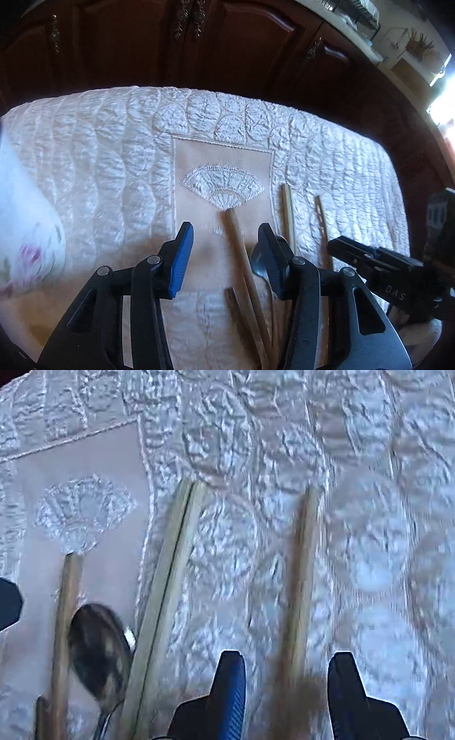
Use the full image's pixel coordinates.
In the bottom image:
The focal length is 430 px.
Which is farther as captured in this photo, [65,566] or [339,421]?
[65,566]

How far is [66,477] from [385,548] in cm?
16.4

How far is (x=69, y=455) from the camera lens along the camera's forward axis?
213 mm

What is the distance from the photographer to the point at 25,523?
23.9 cm

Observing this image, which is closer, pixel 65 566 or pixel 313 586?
pixel 313 586

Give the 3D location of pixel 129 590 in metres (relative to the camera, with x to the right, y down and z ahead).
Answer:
(-0.042, 0.015, 0.185)

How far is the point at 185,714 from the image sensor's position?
0.096 metres

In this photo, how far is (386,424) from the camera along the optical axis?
144 mm

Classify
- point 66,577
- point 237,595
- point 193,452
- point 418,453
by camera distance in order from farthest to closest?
point 66,577 → point 193,452 → point 237,595 → point 418,453

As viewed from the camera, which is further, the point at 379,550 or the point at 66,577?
the point at 66,577

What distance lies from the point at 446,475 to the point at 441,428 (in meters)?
0.017

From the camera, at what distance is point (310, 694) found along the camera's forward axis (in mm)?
134

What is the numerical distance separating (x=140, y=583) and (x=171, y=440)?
0.207 ft

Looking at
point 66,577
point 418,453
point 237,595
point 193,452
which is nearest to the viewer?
point 418,453

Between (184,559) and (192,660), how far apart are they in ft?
0.133

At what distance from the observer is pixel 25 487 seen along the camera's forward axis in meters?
0.236

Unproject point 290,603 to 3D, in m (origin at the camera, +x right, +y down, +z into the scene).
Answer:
(0.022, 0.017, 0.150)

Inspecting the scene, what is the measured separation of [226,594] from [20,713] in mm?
128

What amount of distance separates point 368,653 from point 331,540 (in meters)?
0.043

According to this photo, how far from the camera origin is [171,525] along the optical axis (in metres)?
0.180

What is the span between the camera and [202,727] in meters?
0.091

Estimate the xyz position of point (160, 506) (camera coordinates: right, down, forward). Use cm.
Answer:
(-3.0, -2.1, 19.1)

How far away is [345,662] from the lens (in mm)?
111
